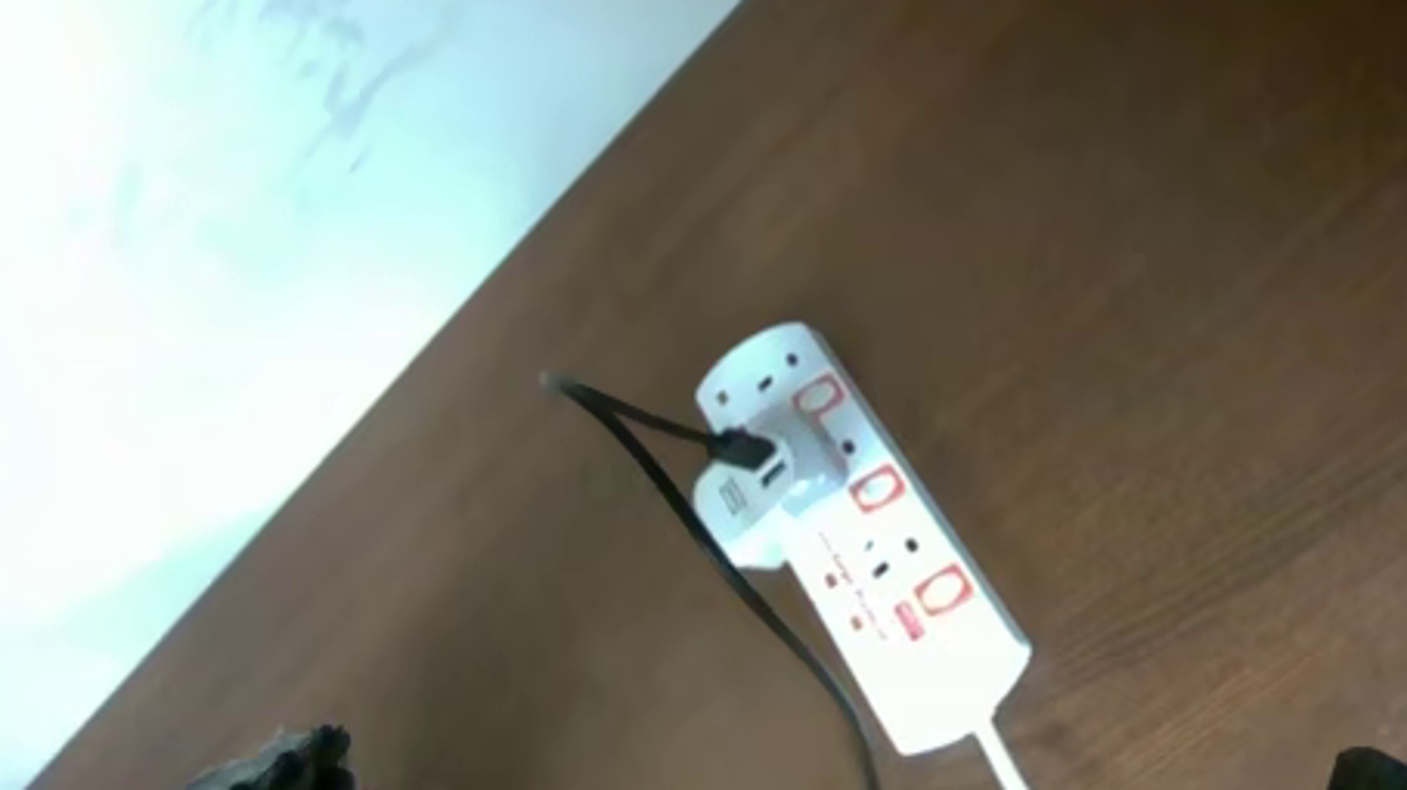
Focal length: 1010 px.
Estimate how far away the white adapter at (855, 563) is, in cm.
47.0
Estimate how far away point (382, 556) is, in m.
0.621
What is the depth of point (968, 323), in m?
0.464
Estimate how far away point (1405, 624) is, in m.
0.354
